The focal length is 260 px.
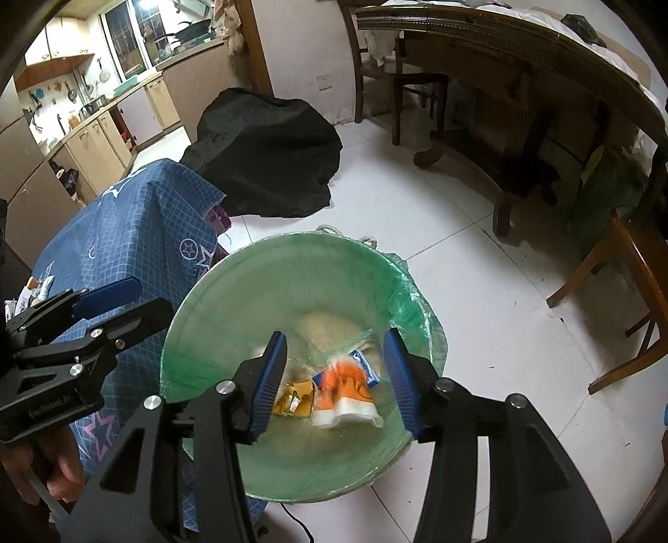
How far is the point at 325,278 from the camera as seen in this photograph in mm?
291

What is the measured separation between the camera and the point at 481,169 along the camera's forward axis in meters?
0.780

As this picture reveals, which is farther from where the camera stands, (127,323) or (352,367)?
(352,367)

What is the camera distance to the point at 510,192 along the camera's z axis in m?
0.706

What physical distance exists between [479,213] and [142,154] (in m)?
3.192

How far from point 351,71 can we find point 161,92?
2.287 meters

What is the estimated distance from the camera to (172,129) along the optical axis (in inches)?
86.62

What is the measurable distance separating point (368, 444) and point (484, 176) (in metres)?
0.934

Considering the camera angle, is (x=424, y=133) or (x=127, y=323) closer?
(x=127, y=323)

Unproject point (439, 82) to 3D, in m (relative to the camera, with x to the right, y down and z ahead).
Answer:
(0.571, -1.081, 1.031)

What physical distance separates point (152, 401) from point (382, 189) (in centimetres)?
110.1

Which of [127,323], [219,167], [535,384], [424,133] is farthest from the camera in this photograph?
[424,133]

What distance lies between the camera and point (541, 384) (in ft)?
1.706

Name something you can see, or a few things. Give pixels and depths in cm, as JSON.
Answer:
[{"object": "crinkly packet", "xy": [345, 397], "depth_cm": 23.6}, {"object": "blue sachet", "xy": [368, 368], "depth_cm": 29.4}]

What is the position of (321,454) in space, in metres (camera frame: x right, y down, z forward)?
(-0.015, 0.179, 0.214)

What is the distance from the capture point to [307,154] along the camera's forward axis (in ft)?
3.591

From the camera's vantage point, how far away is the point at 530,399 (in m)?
0.507

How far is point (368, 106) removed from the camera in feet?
4.676
